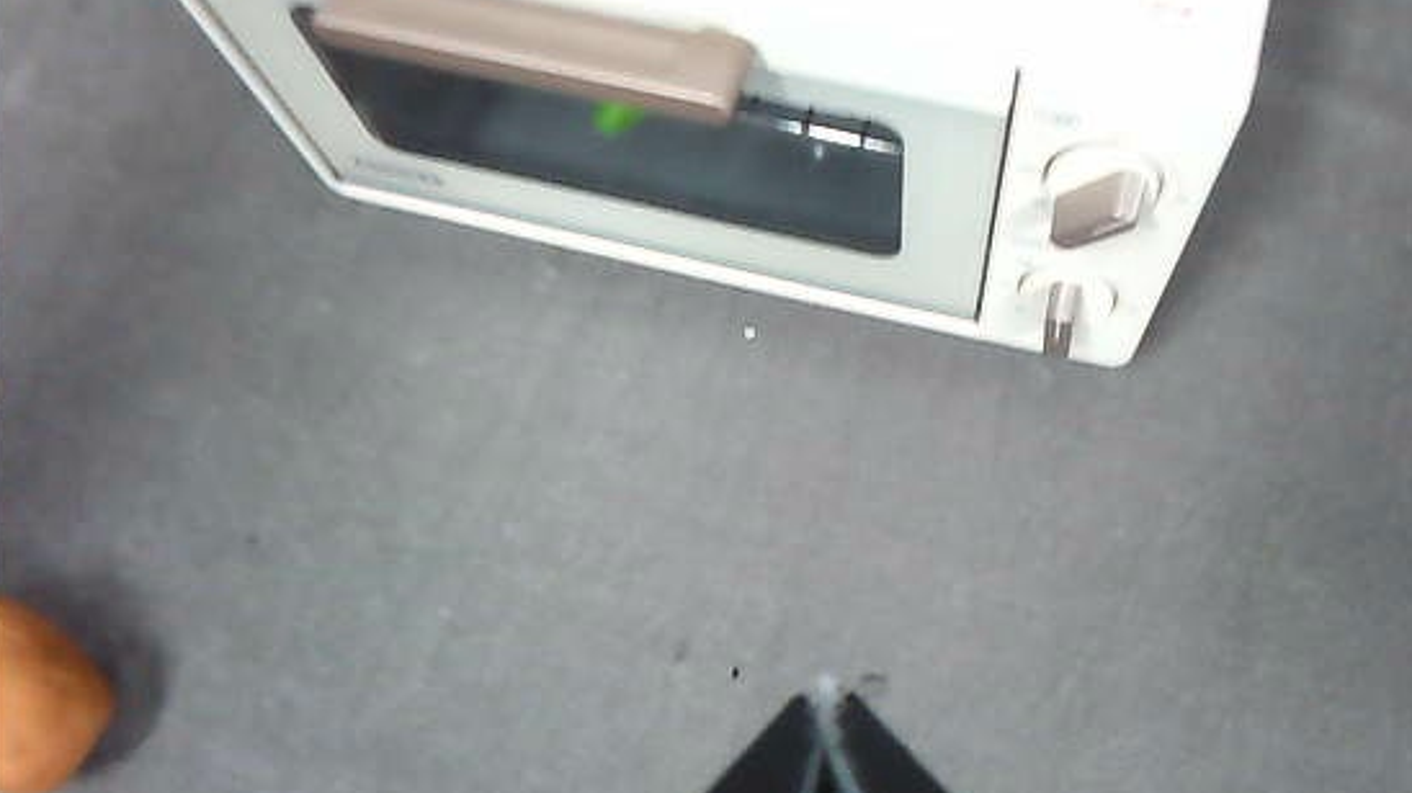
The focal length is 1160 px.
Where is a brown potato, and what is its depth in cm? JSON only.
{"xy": [50, 706], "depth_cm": 43.0}
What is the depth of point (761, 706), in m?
0.468
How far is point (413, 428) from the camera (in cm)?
50.8
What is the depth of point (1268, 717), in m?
0.463
